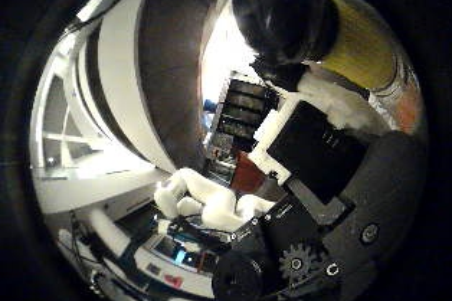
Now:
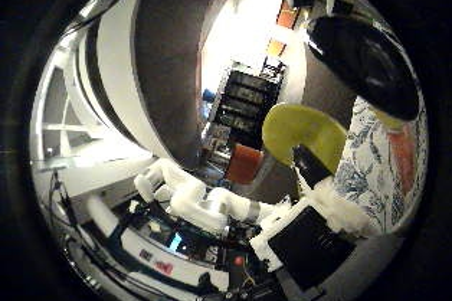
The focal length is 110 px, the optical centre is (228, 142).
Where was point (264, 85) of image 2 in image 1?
[263, 92]
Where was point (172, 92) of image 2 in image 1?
[174, 103]
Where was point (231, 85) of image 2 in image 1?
[231, 94]
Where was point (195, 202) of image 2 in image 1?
[230, 213]
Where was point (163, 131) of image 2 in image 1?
[166, 142]
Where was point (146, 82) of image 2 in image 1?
[149, 92]
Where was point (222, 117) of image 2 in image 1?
[224, 126]
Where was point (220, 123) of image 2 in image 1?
[223, 132]
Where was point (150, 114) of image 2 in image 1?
[153, 125]
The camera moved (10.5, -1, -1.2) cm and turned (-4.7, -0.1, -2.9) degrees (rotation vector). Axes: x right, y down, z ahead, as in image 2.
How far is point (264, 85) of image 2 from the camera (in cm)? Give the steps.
Match in image 1: (263, 92)
Lens distortion: too large to triangulate
Estimated depth ≈ 317.9 cm
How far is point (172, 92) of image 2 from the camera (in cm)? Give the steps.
Match in image 1: (174, 103)
Lens distortion: too large to triangulate
Estimated depth ≈ 196.9 cm
